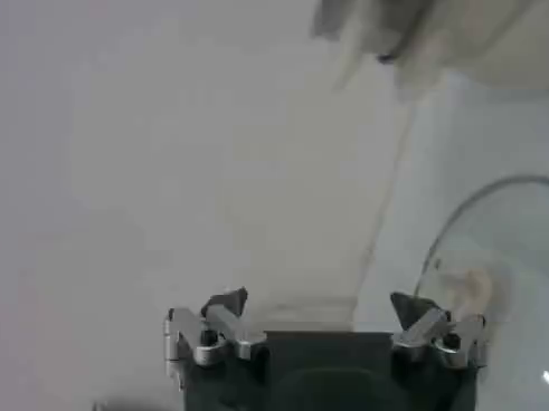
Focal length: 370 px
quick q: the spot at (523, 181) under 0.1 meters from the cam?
no
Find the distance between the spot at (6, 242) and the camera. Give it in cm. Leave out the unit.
71.0
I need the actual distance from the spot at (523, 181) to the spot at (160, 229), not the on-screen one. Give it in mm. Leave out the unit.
583
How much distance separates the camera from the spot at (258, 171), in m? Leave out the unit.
0.674
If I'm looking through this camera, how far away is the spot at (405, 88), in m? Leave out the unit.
0.301
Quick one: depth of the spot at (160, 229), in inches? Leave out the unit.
27.5
